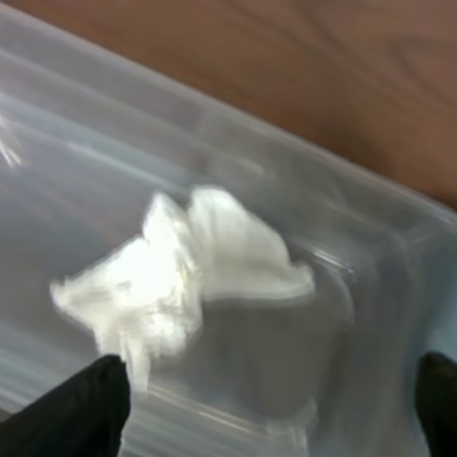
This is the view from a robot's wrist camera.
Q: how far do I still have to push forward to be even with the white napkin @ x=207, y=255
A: 12.7 cm
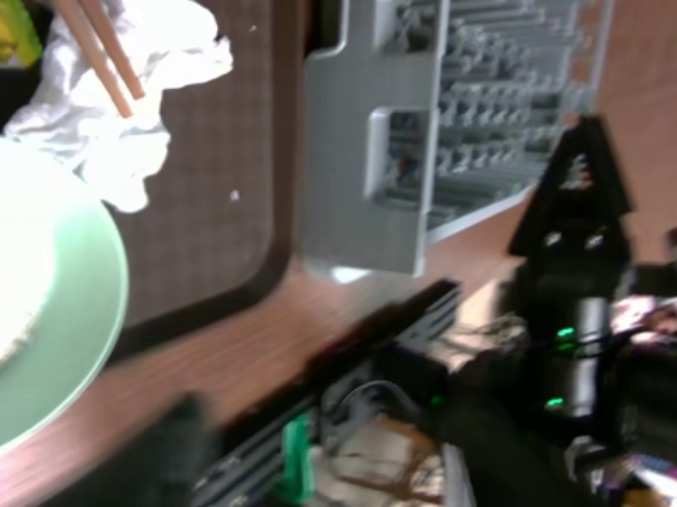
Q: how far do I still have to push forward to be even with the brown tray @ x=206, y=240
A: 18.7 cm
